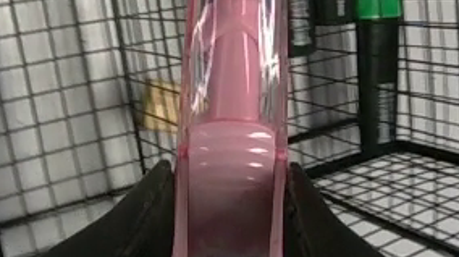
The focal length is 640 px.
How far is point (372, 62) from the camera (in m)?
0.330
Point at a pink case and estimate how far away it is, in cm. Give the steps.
Location: (231, 152)
Edges: (179, 134), (286, 138)
Apparent size = √((286 - 179)² + (138 - 134)²) = 107 px
Real size ≈ 2.3 cm
Distance = focal length × real size / apparent size = 640 × 2.3 / 107 = 13.8 cm
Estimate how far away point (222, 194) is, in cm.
13.1
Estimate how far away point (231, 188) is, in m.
0.131
